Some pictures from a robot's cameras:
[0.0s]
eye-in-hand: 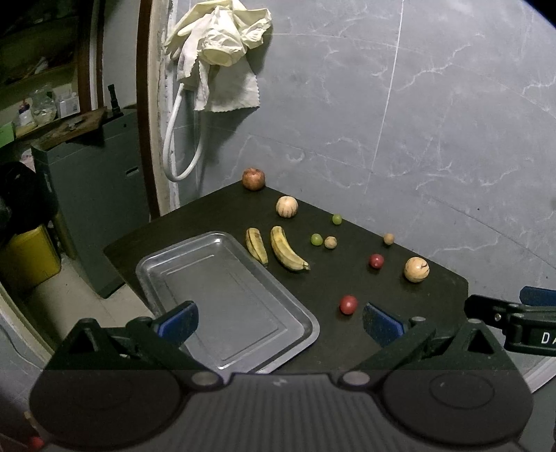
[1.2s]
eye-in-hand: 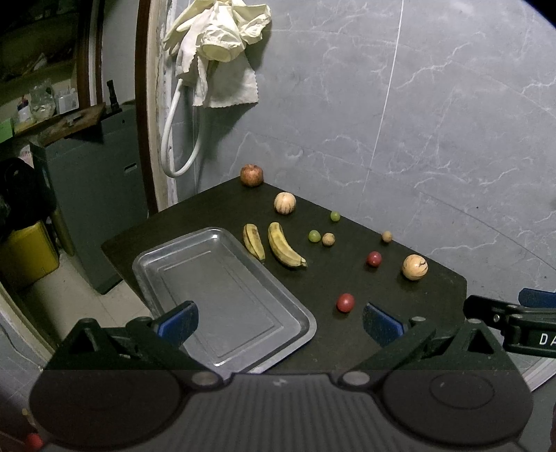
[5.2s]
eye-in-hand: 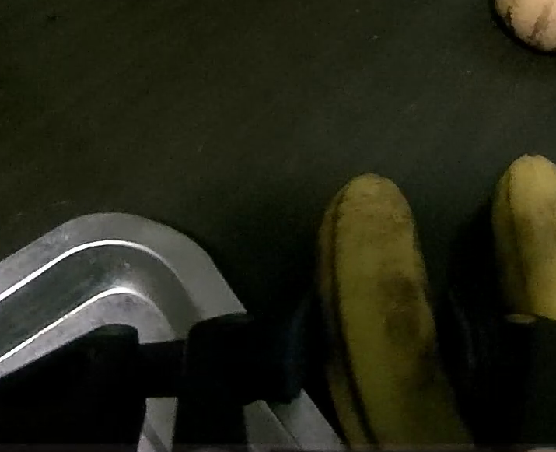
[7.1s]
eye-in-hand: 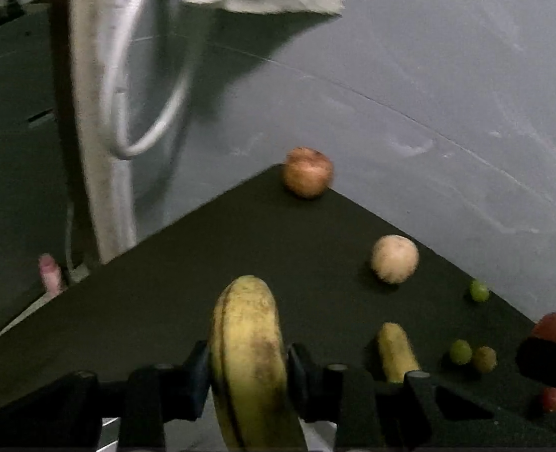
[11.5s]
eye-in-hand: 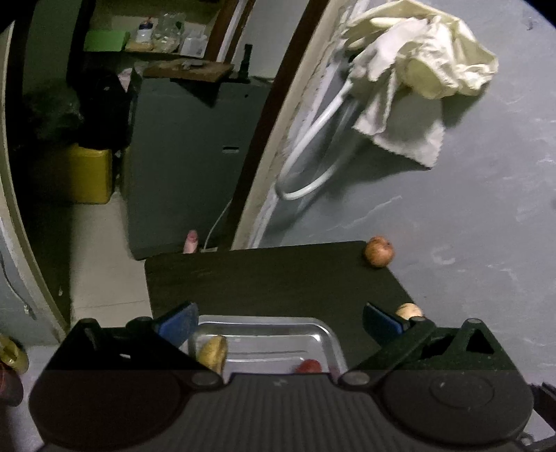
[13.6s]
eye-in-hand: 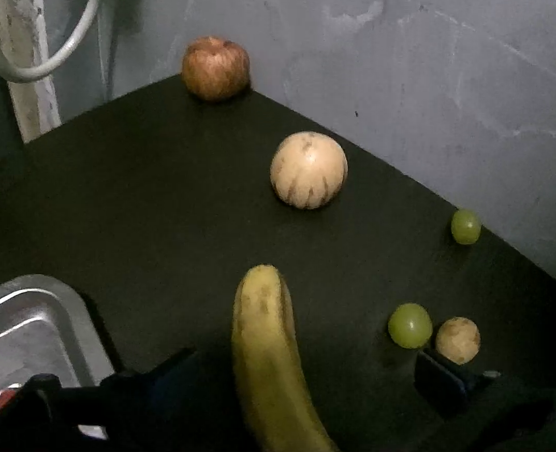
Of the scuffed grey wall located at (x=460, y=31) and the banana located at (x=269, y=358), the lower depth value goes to the banana.
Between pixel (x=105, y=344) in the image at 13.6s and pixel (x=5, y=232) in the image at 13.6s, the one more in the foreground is pixel (x=105, y=344) in the image at 13.6s.
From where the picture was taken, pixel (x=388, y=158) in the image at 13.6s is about 12.8 in away.
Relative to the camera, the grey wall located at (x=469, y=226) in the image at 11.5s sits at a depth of 15.0 in.
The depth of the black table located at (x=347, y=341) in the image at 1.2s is 14.4 in.
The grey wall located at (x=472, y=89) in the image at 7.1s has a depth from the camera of 13.5 in.
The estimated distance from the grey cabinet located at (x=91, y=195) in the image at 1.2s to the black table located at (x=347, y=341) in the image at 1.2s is 45.0 in.
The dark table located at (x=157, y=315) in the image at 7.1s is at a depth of 12.0 in.
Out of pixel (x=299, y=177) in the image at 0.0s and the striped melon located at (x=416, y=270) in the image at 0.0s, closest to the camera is the striped melon located at (x=416, y=270) in the image at 0.0s.
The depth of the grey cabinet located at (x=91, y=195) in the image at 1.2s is 35.6 in.
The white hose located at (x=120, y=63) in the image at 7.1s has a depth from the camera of 14.1 in.
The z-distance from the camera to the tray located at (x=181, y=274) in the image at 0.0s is 17.2 in.
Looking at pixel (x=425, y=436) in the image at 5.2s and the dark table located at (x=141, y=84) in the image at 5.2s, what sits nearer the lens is pixel (x=425, y=436) in the image at 5.2s.
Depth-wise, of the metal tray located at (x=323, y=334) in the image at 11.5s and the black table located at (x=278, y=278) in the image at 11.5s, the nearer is the metal tray.
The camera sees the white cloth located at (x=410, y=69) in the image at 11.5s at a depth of 12.0 in.
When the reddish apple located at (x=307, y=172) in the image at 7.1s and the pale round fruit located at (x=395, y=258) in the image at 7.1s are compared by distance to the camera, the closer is the pale round fruit.
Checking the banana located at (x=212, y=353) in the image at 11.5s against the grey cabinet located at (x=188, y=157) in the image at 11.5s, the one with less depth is the banana.
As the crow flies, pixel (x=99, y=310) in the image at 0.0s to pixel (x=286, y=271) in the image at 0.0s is 47.4 in.
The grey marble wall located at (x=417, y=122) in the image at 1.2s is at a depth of 17.0 in.
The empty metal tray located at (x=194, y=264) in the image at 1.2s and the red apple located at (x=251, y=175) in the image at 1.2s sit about 12.7 in from each other.
